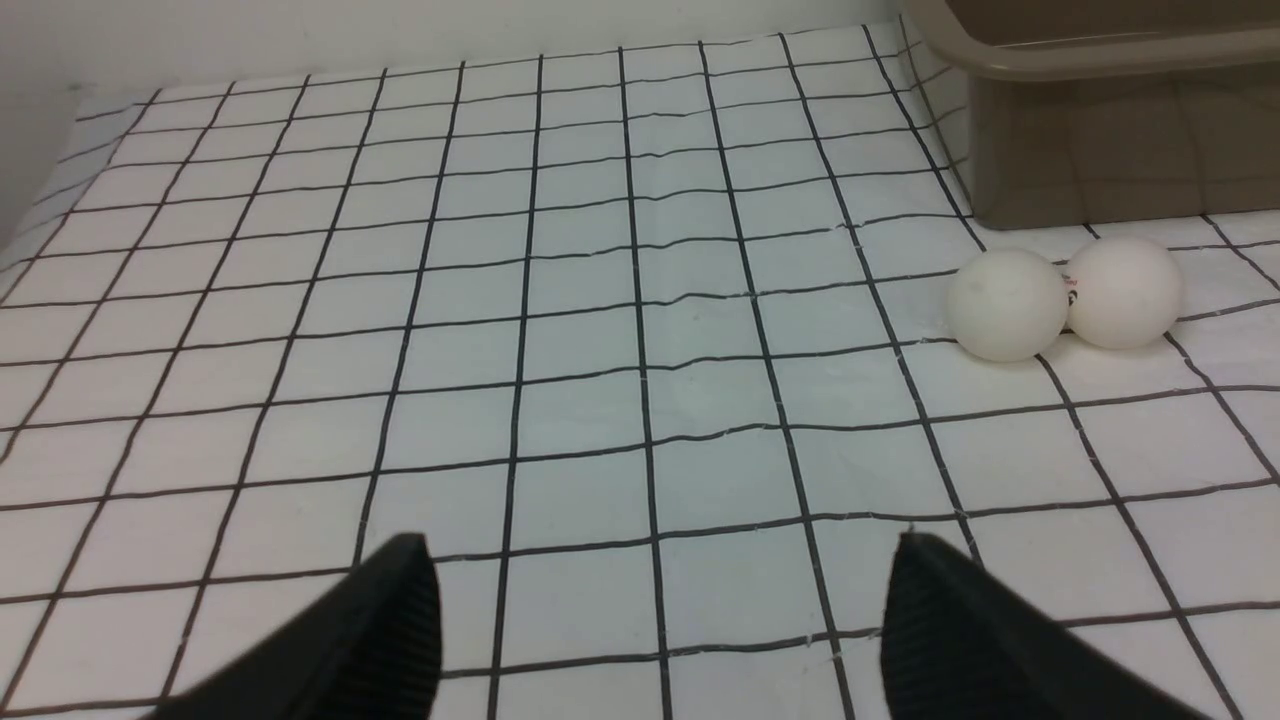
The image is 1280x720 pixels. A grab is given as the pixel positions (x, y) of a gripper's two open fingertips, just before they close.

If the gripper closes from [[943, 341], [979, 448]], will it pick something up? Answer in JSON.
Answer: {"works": false, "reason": "finger_hits_object"}

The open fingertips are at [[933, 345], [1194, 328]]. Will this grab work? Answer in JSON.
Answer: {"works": true}

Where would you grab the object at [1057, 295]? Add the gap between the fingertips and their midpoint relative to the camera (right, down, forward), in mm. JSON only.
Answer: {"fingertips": [[926, 329], [1193, 331]], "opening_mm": 90, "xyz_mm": [147, -15, 323]}

